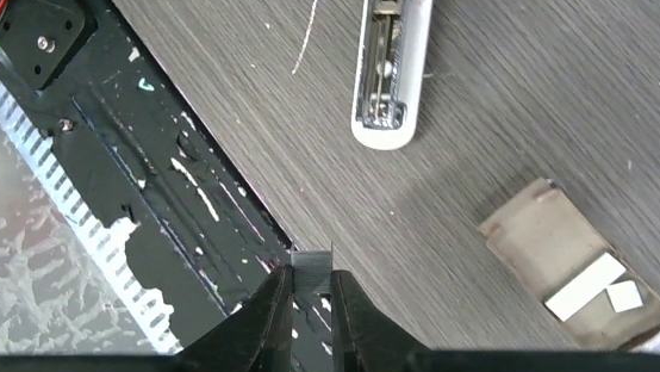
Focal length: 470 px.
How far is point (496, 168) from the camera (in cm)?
22.9
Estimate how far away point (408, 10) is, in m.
0.20
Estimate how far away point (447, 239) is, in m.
0.24
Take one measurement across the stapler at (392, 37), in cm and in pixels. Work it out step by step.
Real span ≈ 2.9 cm
Edges: (361, 34), (427, 42)
Span in pixels = √((427 − 361)² + (42 − 34)²) = 66 px
